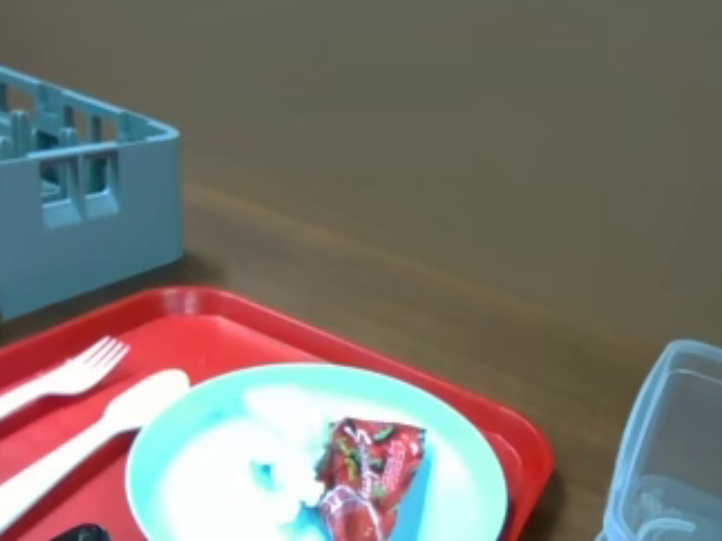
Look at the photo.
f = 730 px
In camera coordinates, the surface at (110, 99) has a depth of 32 inches.
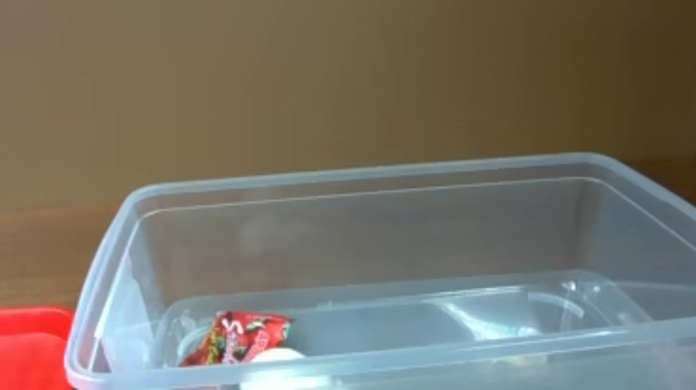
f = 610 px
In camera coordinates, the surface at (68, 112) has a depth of 22 inches.
